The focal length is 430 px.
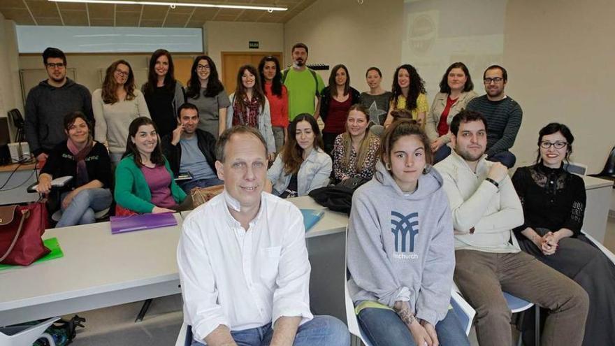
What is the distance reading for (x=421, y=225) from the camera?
1791 millimetres

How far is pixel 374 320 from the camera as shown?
64.0 inches

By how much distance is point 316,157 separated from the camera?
2.98 m

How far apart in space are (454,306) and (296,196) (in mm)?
1497

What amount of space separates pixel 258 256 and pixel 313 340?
1.12 ft

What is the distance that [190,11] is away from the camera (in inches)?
355

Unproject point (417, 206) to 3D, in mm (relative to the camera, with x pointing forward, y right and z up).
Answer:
(1816, 464, -141)

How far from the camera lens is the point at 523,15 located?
471 centimetres

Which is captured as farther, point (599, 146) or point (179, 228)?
point (599, 146)

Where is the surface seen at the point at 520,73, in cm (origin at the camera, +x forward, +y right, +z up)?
(478, 236, 110)

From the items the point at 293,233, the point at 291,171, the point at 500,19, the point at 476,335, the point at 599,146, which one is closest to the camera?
the point at 293,233

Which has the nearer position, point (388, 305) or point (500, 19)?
point (388, 305)

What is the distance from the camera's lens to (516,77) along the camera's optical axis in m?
4.82

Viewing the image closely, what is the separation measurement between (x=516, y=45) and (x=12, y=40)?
9.21m

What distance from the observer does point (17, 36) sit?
9.04 meters

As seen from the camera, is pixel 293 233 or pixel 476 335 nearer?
pixel 293 233

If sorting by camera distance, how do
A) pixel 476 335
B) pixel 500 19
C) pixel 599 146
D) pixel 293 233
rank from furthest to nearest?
pixel 500 19 → pixel 599 146 → pixel 476 335 → pixel 293 233

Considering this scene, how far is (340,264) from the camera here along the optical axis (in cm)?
222

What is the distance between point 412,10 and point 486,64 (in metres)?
1.70

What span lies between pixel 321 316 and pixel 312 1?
844 cm

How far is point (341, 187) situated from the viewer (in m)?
2.45

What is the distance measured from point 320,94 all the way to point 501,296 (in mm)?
3133

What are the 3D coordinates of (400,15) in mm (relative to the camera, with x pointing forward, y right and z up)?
(6609, 1419, 2421)
